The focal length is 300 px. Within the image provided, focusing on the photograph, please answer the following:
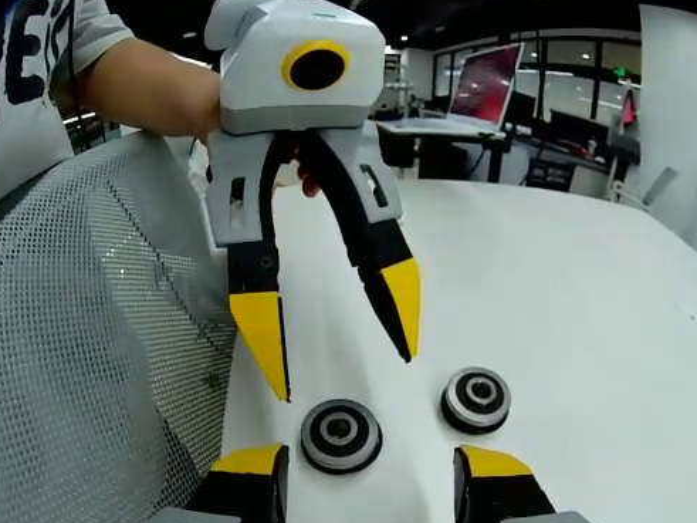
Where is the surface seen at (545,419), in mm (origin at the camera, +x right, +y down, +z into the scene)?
(130, 101, 147)

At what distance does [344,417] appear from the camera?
0.475ft

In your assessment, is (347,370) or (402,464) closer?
(402,464)

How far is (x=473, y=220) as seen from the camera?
1.388 feet

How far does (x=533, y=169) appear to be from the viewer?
1579 mm

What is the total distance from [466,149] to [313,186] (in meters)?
2.155

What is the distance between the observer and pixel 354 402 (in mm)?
155

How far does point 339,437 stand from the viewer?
0.136 metres

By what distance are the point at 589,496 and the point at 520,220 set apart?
0.425 metres

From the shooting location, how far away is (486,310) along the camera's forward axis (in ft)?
0.807

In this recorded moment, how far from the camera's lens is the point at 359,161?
14.9 centimetres

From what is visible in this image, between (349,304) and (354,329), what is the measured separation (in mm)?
30

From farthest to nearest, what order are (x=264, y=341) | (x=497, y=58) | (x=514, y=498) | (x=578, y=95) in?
1. (x=578, y=95)
2. (x=497, y=58)
3. (x=264, y=341)
4. (x=514, y=498)

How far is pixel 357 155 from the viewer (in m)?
0.149

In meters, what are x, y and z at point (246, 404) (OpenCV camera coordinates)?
(-0.068, 0.089, 0.170)

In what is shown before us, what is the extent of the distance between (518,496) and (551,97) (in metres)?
4.087

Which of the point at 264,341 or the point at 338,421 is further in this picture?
the point at 338,421

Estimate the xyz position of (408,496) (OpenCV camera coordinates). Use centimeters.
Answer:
(2.9, 12.0, 11.8)

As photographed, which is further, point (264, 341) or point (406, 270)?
point (406, 270)

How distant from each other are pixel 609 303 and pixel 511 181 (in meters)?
1.638

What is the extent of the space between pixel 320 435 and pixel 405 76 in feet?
16.721

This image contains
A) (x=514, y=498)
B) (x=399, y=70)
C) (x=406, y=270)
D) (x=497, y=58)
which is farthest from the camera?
(x=399, y=70)

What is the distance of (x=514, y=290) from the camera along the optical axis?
0.272 metres
